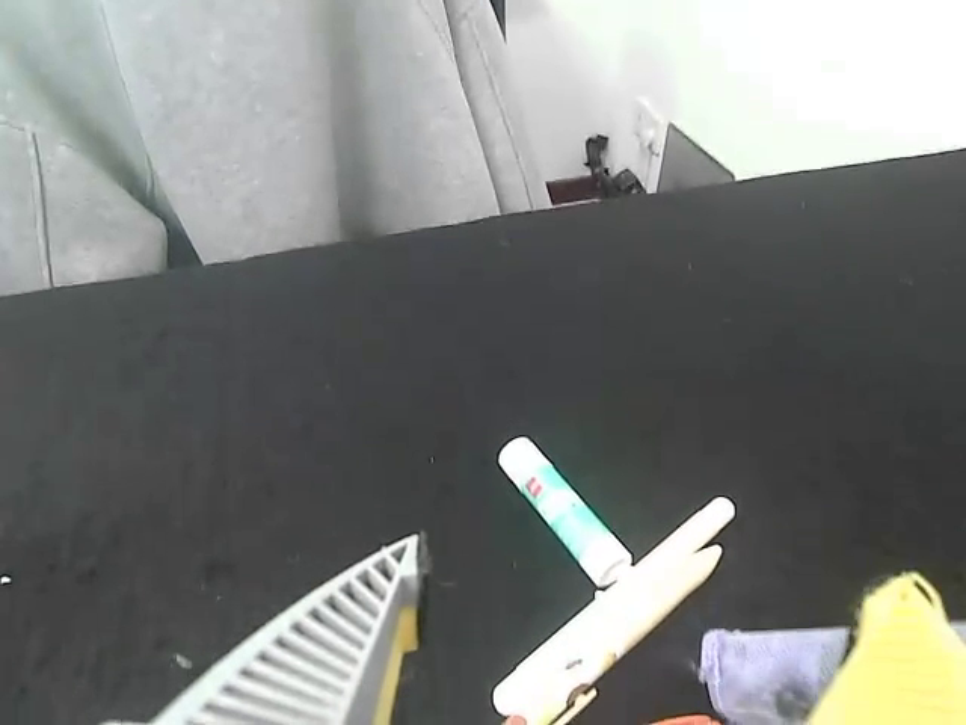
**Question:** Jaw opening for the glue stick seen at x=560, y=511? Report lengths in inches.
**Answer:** ~0.8in

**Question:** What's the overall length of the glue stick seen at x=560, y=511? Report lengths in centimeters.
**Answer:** ~8.0cm

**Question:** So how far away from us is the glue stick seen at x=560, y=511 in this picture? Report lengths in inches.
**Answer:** ~12.6in

